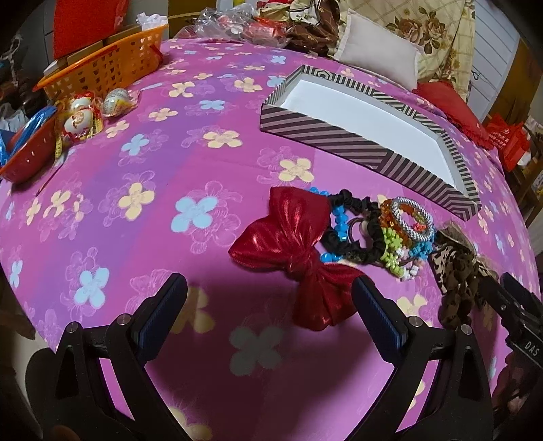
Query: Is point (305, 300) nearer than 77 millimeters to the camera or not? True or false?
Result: False.
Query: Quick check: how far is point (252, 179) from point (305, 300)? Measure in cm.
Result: Approx. 11.8 centimeters.
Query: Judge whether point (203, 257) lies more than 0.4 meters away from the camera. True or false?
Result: False.
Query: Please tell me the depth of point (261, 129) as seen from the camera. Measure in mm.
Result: Approx. 228 millimeters.
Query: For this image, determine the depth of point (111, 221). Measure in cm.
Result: Approx. 15.0 centimeters.
